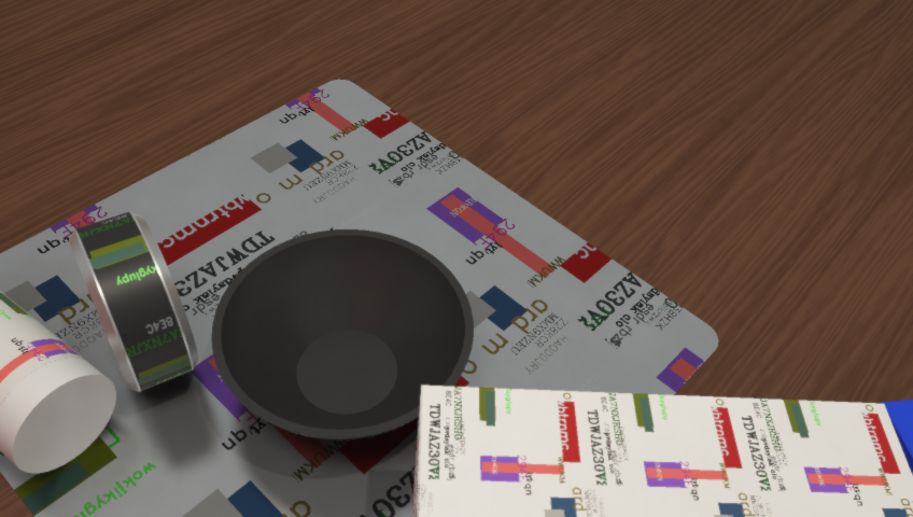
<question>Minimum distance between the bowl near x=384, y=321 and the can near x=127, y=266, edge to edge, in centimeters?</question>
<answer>0.8 cm</answer>
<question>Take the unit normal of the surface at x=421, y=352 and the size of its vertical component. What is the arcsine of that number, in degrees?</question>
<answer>42 deg</answer>
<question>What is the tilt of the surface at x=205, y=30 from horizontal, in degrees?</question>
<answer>0 deg</answer>
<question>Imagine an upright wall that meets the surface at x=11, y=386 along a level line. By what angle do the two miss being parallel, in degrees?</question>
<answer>72 deg</answer>
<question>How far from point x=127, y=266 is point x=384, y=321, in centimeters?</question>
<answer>13.9 cm</answer>
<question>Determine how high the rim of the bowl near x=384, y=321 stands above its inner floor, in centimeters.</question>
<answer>4.1 cm</answer>
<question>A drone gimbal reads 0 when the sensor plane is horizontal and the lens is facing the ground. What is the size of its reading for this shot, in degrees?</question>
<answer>42 deg</answer>
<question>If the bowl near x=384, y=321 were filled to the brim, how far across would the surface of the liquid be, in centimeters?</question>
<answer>11.9 cm</answer>
